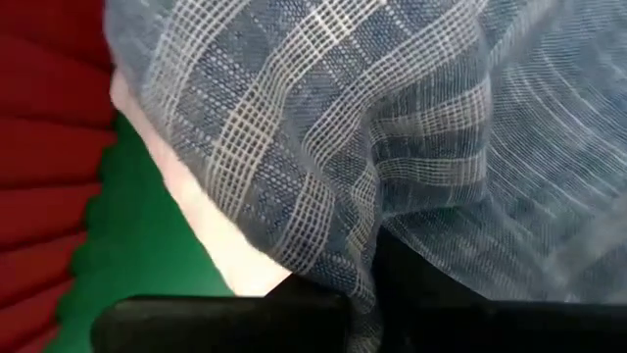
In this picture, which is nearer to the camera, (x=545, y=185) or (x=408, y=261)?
(x=408, y=261)

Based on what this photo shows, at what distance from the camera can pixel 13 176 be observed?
13.9 centimetres

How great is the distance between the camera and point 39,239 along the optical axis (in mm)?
167

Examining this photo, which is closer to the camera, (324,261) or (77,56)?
(324,261)

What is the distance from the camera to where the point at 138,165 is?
0.19 m

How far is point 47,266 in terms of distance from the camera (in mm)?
178

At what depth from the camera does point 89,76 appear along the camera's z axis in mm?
157

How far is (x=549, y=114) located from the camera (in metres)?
0.14

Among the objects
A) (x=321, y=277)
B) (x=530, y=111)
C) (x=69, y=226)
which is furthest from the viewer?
(x=69, y=226)

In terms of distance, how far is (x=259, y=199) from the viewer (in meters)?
0.07

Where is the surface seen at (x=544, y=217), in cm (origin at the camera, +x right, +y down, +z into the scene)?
(10.9, 1.8, 15.0)

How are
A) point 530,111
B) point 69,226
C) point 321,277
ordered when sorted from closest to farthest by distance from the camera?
point 321,277 < point 530,111 < point 69,226

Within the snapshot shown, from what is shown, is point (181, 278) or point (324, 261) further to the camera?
point (181, 278)

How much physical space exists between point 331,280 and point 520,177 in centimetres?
12.7

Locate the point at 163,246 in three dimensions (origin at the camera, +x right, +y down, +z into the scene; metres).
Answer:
(-0.094, 0.041, 0.193)

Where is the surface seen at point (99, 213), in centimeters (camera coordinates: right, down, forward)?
(-13.6, 2.1, 19.8)

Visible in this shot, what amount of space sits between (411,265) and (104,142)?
0.630 ft

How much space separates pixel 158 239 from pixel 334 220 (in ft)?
0.53

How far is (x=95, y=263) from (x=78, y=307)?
32mm

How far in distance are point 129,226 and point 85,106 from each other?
7.4 cm

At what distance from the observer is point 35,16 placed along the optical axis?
0.12m

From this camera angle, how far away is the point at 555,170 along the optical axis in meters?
0.15

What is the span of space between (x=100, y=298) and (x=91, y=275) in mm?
16
